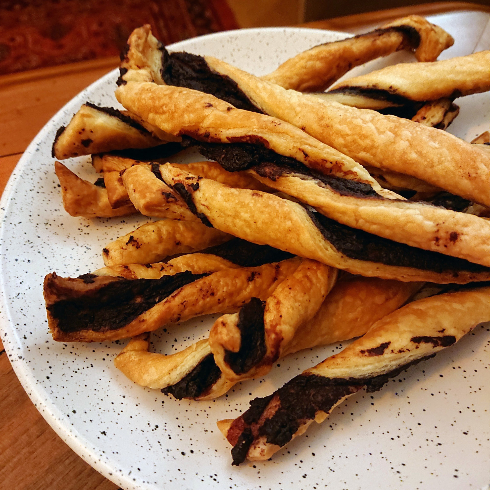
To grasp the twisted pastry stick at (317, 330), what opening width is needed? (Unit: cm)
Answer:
2.8
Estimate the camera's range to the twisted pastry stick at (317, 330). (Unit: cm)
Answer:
26.0
